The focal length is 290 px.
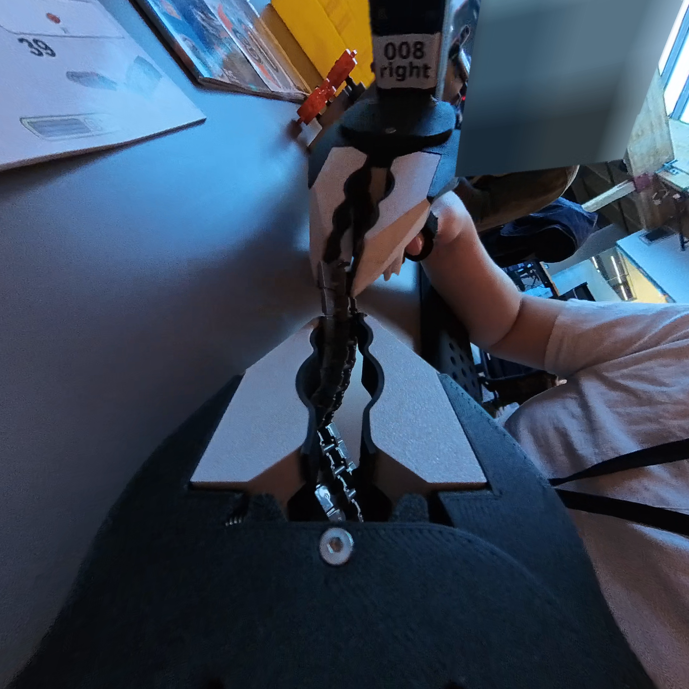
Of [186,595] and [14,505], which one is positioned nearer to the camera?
[186,595]

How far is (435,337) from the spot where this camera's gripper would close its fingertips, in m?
0.190

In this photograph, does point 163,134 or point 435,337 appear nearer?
point 163,134

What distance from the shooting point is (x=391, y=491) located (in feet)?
0.233

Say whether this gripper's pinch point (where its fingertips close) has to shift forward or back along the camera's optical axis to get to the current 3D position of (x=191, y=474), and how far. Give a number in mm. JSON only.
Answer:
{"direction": "back", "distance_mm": 87}

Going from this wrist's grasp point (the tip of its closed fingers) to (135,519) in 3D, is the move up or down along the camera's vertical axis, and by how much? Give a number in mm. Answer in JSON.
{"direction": "down", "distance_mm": 49}

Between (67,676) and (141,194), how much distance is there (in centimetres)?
16.4

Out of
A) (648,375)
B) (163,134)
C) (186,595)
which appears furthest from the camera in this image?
(648,375)

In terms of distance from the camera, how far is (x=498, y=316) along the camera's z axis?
37.2 centimetres

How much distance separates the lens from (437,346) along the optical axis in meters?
0.305

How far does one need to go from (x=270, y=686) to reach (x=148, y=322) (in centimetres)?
11.9

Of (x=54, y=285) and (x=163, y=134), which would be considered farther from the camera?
(x=163, y=134)

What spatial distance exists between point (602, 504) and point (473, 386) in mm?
148

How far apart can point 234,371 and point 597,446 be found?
0.369m

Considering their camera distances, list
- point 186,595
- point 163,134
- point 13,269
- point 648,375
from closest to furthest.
point 186,595 < point 13,269 < point 163,134 < point 648,375

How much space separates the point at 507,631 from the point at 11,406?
127mm

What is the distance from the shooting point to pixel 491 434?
0.075 m

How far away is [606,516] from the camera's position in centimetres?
26.8

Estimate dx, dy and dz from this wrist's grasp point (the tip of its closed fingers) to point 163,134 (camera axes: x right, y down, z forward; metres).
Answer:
(-0.101, -0.104, 0.010)

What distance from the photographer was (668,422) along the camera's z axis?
279 millimetres

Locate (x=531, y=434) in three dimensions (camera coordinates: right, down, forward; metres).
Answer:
(0.231, 0.111, 0.357)

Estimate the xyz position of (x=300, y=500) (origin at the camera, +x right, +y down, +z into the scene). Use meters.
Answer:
(-0.021, 0.073, 0.135)

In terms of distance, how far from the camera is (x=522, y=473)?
0.066m

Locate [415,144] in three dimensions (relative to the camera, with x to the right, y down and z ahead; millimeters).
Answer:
(42, -120, 173)

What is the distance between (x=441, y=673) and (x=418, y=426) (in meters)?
0.045

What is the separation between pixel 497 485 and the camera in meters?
0.063

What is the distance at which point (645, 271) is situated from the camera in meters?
4.995
